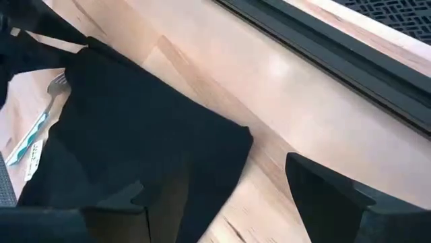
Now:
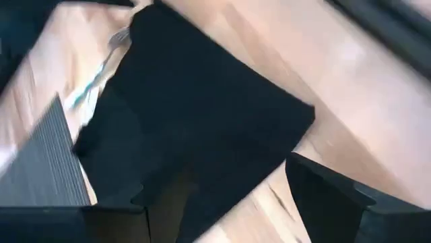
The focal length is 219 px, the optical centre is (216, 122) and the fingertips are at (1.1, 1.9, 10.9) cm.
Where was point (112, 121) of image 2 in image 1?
[58, 173]
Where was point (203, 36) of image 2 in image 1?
[144, 72]
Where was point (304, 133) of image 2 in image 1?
[248, 154]
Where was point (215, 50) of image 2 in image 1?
[154, 84]
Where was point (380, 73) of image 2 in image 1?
[307, 84]
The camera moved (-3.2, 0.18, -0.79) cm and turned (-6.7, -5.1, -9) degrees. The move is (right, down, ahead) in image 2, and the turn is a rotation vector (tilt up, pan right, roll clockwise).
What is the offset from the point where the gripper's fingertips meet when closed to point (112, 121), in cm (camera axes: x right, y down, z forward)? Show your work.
Match in image 1: (58, 173)
Lens distortion: small
Without the rotation = (58, 173) rotated by (6.7, 5.1, 9) degrees = (84, 123)
Shift in x = 84 - 112 = -28 px
Pixels from centre = 84 - 216 = -132 px
Depth = (focal length × move right - pixels from centre × move ahead) / shift = (219 × (-3.2) - (-132) × (-0.79)) / (-28) = (-700.8 - 104.28) / (-28) = -805.08 / (-28) = 28.8 cm
Right of the camera = (x - centre x) × depth / focal length = (112 - 216) × 28.8 / 219 = -13.7 cm
Down from the camera = (y - centre y) × depth / focal length = (121 - 122) × 28.8 / 219 = -0.1 cm
Offset = (right, down, depth) - fingertips = (-13.7, -0.1, 28.8) - (1.1, 1.9, 10.9) = (-14.8, -2.0, 17.9) cm
Between the fingers? no
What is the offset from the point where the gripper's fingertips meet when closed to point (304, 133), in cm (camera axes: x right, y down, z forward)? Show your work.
Match in image 1: (248, 154)
Lens distortion: small
Without the rotation = (248, 154) rotated by (6.7, 5.1, 9) degrees = (264, 135)
Shift in x = 264 - 304 = -40 px
Pixels from centre = 264 - 216 = 48 px
Depth = (focal length × move right - pixels from centre × move ahead) / shift = (219 × (-3.2) - 48 × (-0.79)) / (-40) = (-700.8 - (-37.92)) / (-40) = -662.88 / (-40) = 16.6 cm
Right of the camera = (x - centre x) × depth / focal length = (304 - 216) × 16.6 / 219 = 6.7 cm
Down from the camera = (y - centre y) × depth / focal length = (133 - 122) × 16.6 / 219 = 0.8 cm
Offset = (right, down, depth) - fingertips = (6.7, 0.8, 16.6) - (1.1, 1.9, 10.9) = (5.6, -1.1, 5.7) cm
Between the fingers? no
